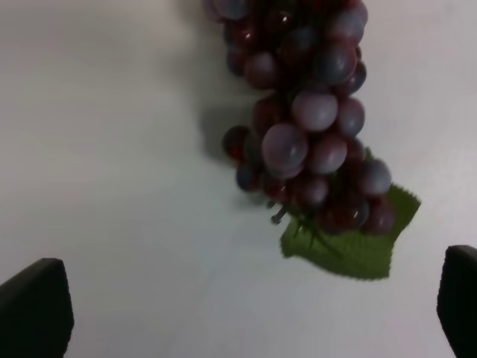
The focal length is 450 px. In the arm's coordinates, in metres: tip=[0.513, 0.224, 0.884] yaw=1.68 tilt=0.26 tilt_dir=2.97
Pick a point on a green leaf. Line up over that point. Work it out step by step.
Green leaf: at (358, 247)
Spot straight below the gripper: (227, 189)
Gap right in the picture ≈ 0.060 m
Gap up in the picture ≈ -0.024 m
Picture right, in the arm's axes = (cos(yaw), sin(yaw)) = (cos(1.68), sin(1.68)) = (-0.109, 0.994)
Picture up, in the arm's axes = (-sin(yaw), cos(yaw)) = (-0.994, -0.109)
Move = gap right × picture right + gap up × picture up = 0.060 × (-0.109, 0.994) + (-0.024) × (-0.994, -0.109) = (0.017, 0.062) m
Goal = tip + move = (0.513, 0.224) + (0.017, 0.062) = (0.530, 0.286) m
Length of the move = √(0.017² + 0.062²) = 0.064 m
Lined up before the move (within 0.02 m)? 0.064 ≥ 0.02, so no
